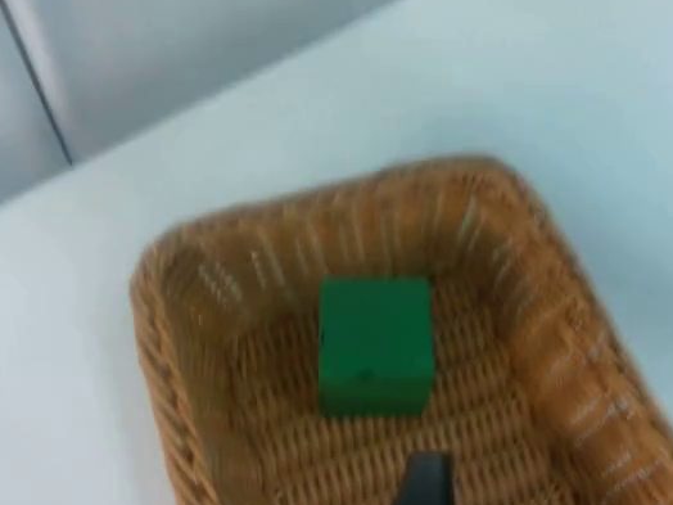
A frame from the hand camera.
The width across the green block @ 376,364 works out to 4.8 cm.
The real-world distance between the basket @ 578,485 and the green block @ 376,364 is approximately 11.2 cm.
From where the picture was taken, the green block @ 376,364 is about 33.5 cm away.
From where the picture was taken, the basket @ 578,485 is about 36.3 cm away.
